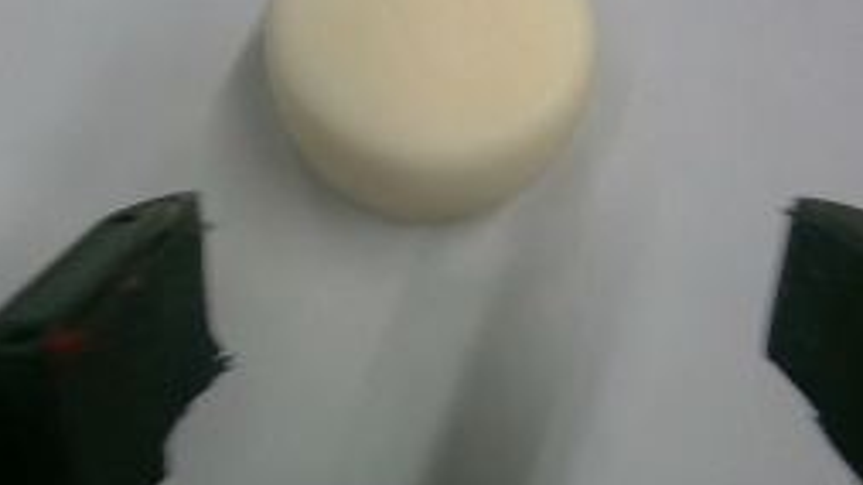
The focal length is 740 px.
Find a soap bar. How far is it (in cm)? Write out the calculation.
Pixel: (431, 46)
Edge pixels: (264, 52), (595, 52)
Size in pixels = 595 - 264 = 331 px
Real size ≈ 6.3 cm
Distance = focal length * real size / size in pixels = 740 * 6.3 / 331 = 14.1 cm
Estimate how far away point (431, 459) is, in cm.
15.0
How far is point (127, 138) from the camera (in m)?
0.166
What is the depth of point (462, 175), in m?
0.133
